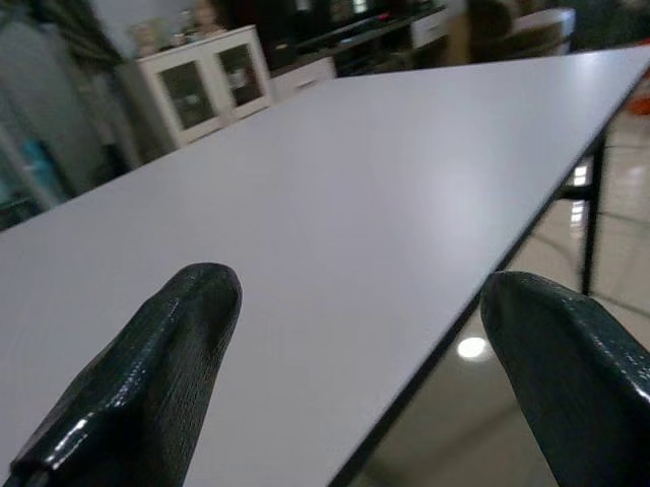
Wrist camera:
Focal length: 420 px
What distance is the spot at (132, 175) from the camera at?
Options: 57.3 inches | 34.1 inches

34.1 inches

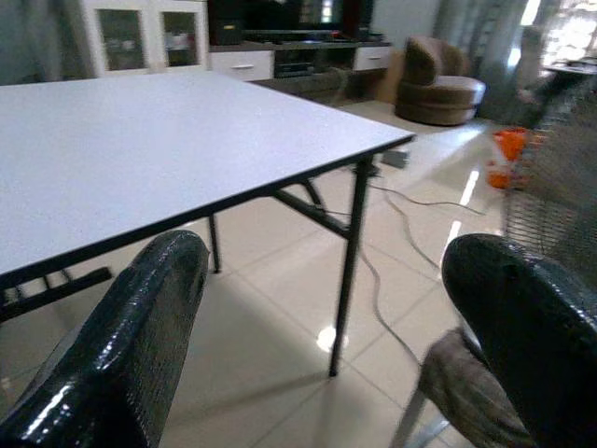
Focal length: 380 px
What distance is the spot at (335, 371) from the camera at?
Options: 140.2 inches | 73.9 inches | 39.0 inches

39.0 inches

